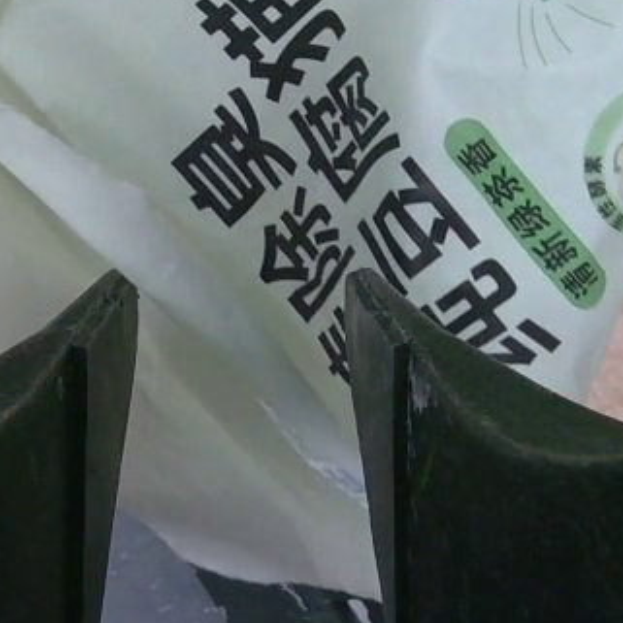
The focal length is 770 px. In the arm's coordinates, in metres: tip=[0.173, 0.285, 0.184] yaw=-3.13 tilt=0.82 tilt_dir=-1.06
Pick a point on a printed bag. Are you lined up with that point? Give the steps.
Printed bag: at (253, 14)
Going straight down, the gripper lands at: (287, 254)
Gap right in the image ~ -0.011 m
Gap up in the image ~ 0.052 m
Image right, in the arm's axes = (cos(yaw), sin(yaw)) = (cos(-3.13), sin(-3.13)) = (-1.000, -0.012)
Image up, in the arm's axes = (-sin(yaw), cos(yaw)) = (0.012, -1.000)
Move = gap right * image right + gap up * image up = -0.011 * (-1.000, -0.012) + 0.052 * (0.012, -1.000) = (0.012, -0.052) m
New position = tip + move = (0.173, 0.285) + (0.012, -0.052) = (0.185, 0.233) m
Distance to move = sqrt(0.012**2 + (-0.052)**2) = 0.053 m
Lined up (within 0.02 m)? 0.053 >= 0.02, so no
